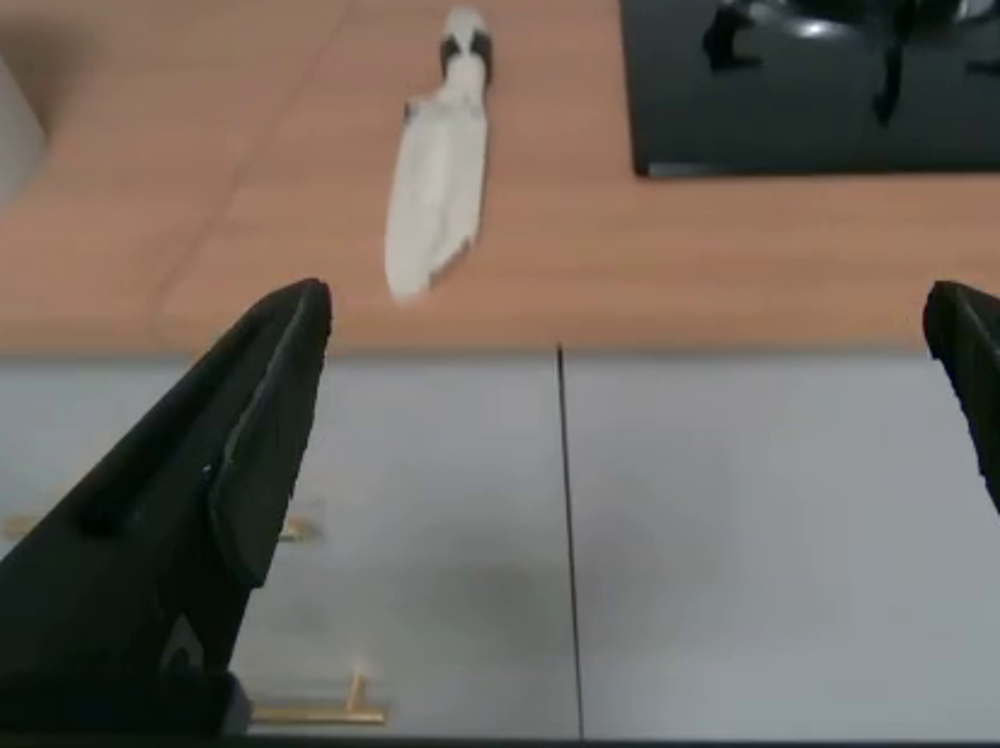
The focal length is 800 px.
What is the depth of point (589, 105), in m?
0.407
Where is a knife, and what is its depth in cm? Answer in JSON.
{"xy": [439, 160], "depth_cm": 34.4}
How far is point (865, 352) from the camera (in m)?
0.331
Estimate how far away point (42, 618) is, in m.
0.066
